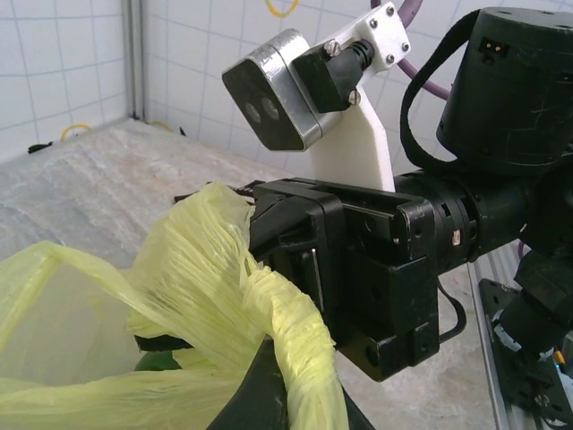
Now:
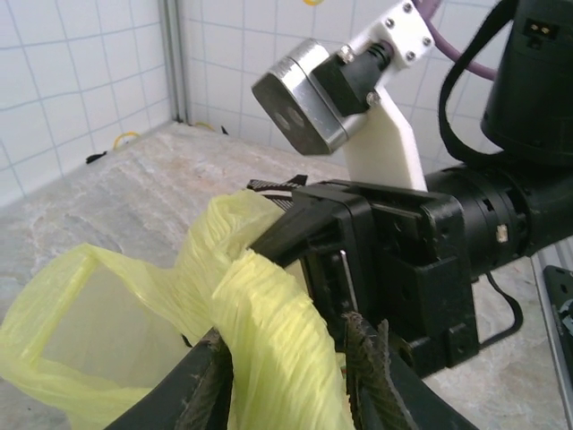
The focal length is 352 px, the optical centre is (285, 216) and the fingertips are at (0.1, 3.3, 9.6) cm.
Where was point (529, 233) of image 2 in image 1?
[478, 238]
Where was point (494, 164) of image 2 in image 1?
[448, 171]
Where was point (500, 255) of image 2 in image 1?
[452, 259]
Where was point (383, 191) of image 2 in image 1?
[353, 190]
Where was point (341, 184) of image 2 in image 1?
[307, 183]
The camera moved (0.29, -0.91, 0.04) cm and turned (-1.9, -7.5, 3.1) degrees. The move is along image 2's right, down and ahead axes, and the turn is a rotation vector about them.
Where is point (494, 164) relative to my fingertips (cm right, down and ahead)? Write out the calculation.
Same point in image 1: (448, 171)
Lens distortion: small
Without the rotation = (448, 171) rotated by (1.9, 7.5, -3.1) degrees = (506, 145)
Parallax in y = 145 − 164 = -19 px
Pixels from centre = 145 − 216 = -71 px
Depth = (focal length × move down − pixels from centre × move ahead) / parallax = (352 × (-0.91) − (-71) × 0.04) / (-19) = (-320.32 − (-2.84)) / (-19) = -317.48 / (-19) = 16.7 cm
Right of the camera = (x − centre x) × depth / focal length = (494 − 285) × 16.7 / 352 = 9.9 cm
Down from the camera = (y − centre y) × depth / focal length = (164 − 216) × 16.7 / 352 = -2.5 cm
Offset = (right, down, depth) − fingertips = (9.9, -2.5, 16.7) − (0.1, 3.3, 9.6) = (9.8, -5.8, 7.1) cm
Between the fingers? no
